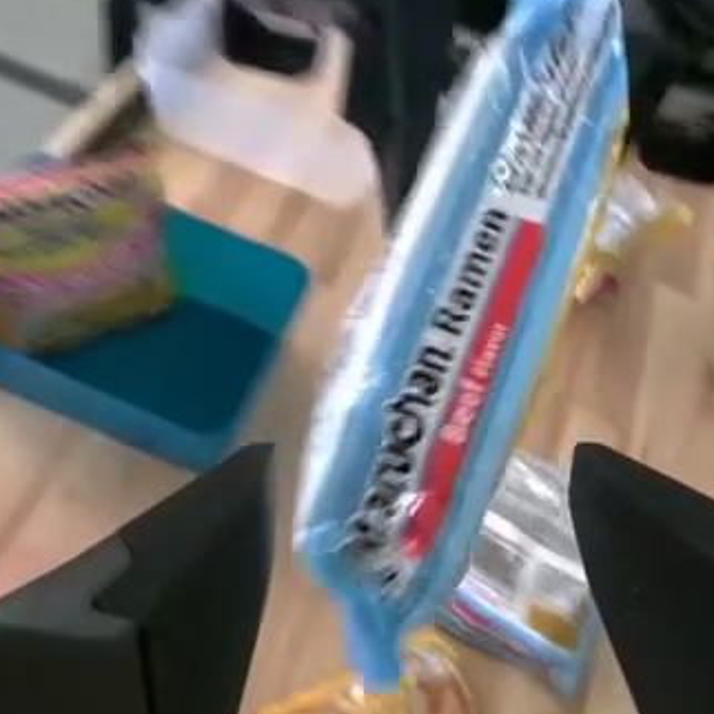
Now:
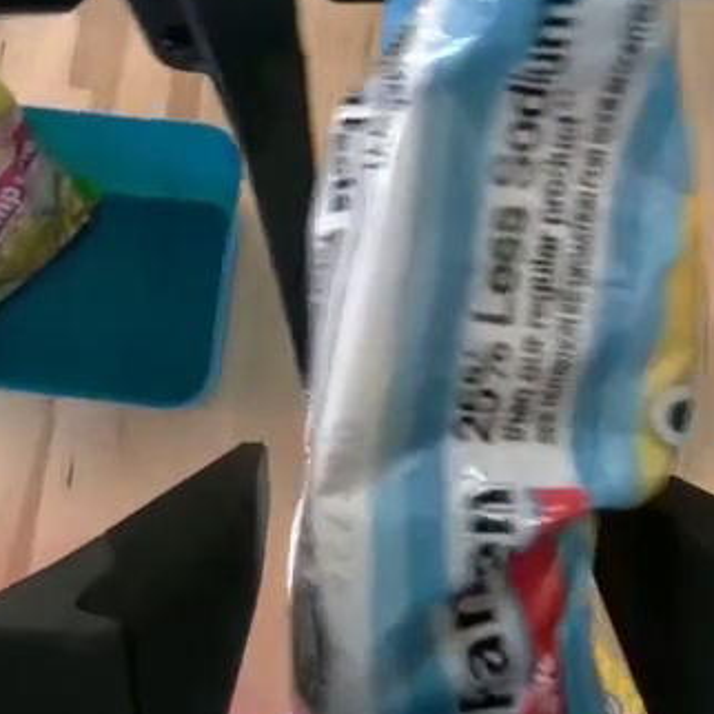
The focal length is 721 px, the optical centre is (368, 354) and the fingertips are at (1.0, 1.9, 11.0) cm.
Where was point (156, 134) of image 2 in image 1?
[249, 254]
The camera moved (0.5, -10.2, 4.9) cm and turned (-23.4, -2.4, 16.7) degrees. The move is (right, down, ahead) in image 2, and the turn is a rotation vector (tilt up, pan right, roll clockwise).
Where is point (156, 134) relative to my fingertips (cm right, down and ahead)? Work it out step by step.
Same point in image 1: (249, 254)
Lens distortion: small
With the camera's turn undone = (249, 254) rotated by (23.4, 2.4, -16.7) degrees = (191, -34)
Parallax in y = -34 − 134 = -168 px
Pixels from centre = -34 − 354 = -388 px
Depth = (focal length × move down − pixels from centre × move ahead) / parallax = (721 × (-10.2) − (-388) × 4.9) / (-168) = (-7354.2 − (-1901.2)) / (-168) = -5453 / (-168) = 32.5 cm
Right of the camera = (x − centre x) × depth / focal length = (156 − 368) × 32.5 / 721 = -9.6 cm
Down from the camera = (y − centre y) × depth / focal length = (134 − 354) × 32.5 / 721 = -9.9 cm
From the fingertips = (right, down, depth) − fingertips = (-9.6, -9.9, 32.5) − (1.0, 1.9, 11.0) = (-10.6, -11.8, 21.5) cm
Between the fingers? no
